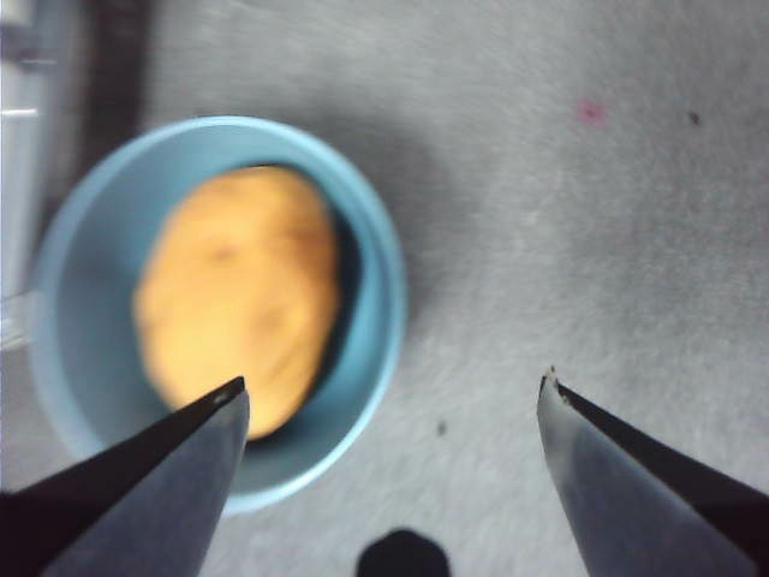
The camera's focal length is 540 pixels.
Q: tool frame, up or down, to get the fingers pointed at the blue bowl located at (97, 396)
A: down
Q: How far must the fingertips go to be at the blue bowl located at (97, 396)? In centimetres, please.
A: about 11.5 cm
